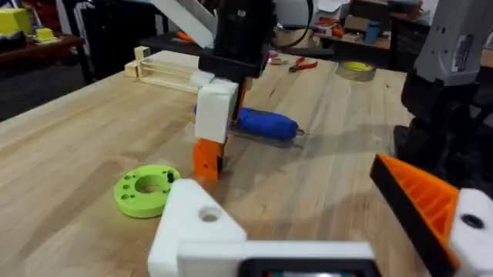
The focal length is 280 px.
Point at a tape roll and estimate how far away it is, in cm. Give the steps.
Position in the image: (353, 70)
Edge pixels: (338, 69), (374, 73)
Size in the image = √((374 - 338)² + (73 - 69)²) = 36 px
Real size ≈ 10.0 cm
Depth = focal length × real size / size in the image = 280 × 10.0 / 36 = 77.8 cm
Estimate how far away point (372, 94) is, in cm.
71.4
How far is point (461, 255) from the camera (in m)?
0.122
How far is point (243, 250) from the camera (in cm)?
10.3
